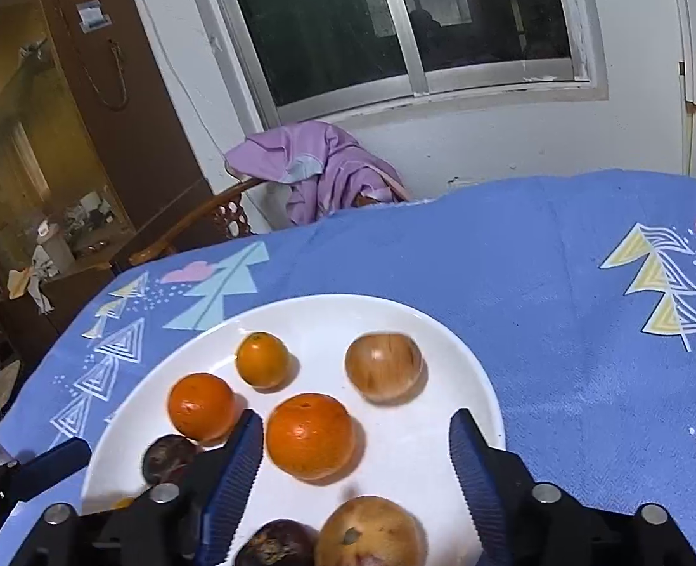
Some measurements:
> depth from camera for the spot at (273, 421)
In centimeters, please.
From where the picture was taken, the spot at (273, 421) is about 18.7cm away.
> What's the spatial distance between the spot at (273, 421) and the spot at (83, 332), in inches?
In the real scene, the spot at (273, 421) and the spot at (83, 332) are separated by 16.7in, point to point.
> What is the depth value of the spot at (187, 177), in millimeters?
From where the picture was taken, the spot at (187, 177) is about 1267mm away.
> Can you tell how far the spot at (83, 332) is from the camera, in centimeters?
Looking through the camera, the spot at (83, 332) is about 45.1cm away.
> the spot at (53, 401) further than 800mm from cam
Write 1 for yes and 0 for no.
0
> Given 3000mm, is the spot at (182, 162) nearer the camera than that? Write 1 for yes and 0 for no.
1
